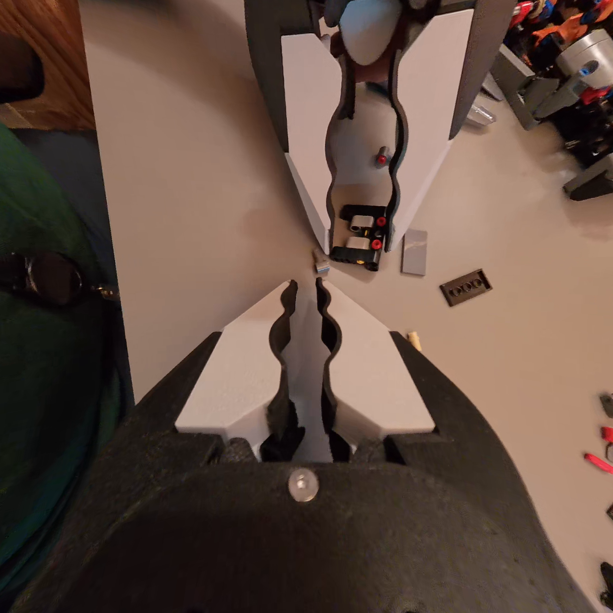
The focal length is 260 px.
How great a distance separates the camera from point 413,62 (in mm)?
102

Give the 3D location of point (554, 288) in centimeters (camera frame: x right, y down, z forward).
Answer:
(17.1, -1.2, 17.7)

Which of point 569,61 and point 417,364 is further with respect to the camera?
point 569,61

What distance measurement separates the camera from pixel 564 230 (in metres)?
0.19

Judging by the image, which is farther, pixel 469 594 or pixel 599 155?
pixel 599 155

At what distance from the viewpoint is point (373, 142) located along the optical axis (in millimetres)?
193

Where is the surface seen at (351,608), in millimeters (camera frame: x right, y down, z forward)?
(6, 43, 36)

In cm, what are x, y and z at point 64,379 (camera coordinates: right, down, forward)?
(-14.3, 4.3, 15.2)

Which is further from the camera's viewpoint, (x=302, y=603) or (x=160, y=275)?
(x=160, y=275)

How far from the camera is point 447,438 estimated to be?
61 mm

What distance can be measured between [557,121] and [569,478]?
0.835 feet

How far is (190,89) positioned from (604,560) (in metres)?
0.40

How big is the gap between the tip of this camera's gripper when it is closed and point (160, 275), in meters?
0.10

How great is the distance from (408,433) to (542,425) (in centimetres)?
16.0

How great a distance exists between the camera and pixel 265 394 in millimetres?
71

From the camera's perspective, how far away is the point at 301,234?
6.93 inches

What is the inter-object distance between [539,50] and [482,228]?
150 mm

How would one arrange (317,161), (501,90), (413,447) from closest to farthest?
1. (413,447)
2. (317,161)
3. (501,90)

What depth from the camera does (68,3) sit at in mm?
399

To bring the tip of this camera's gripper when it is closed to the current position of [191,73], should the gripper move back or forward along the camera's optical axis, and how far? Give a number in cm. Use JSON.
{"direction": "forward", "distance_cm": 4.4}

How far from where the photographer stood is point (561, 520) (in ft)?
0.49

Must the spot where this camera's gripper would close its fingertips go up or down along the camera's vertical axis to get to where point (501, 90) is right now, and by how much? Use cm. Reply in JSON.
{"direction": "up", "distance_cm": 16.0}

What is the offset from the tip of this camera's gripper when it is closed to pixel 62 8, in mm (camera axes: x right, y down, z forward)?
(-376, -443, 243)

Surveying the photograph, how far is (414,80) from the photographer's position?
10.6 cm

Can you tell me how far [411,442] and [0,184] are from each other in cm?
22.7

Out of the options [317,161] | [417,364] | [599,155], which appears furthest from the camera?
[599,155]

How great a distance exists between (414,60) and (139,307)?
18.6 centimetres
